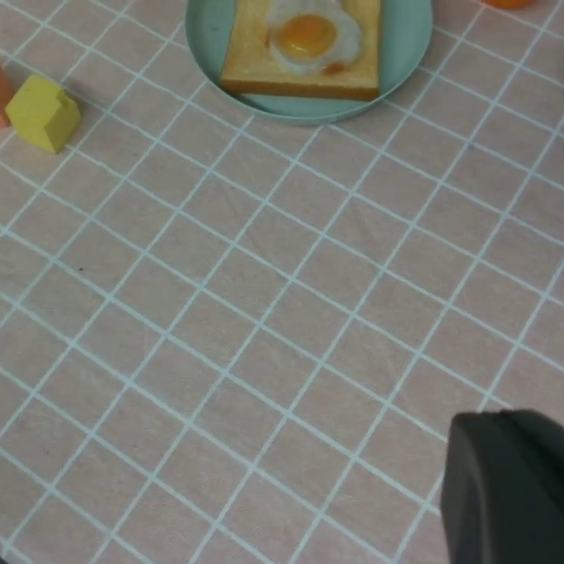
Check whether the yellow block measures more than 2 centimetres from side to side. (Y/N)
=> Y
